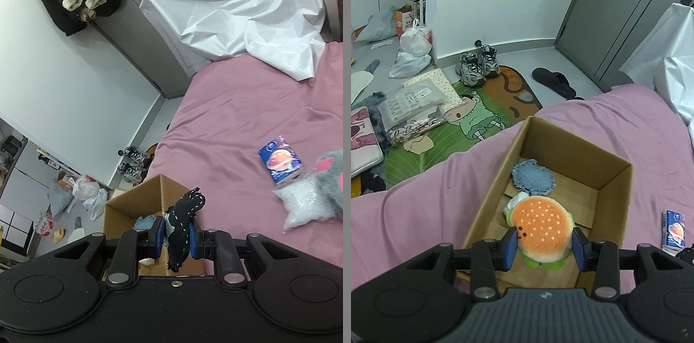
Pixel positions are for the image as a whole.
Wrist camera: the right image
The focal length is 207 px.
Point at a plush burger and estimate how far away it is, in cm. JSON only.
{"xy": [542, 229], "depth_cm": 13.8}
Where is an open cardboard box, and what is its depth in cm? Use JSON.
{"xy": [614, 192], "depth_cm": 27.4}
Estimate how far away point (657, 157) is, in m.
0.422
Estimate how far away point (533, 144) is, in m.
0.288
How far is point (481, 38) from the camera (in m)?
0.963
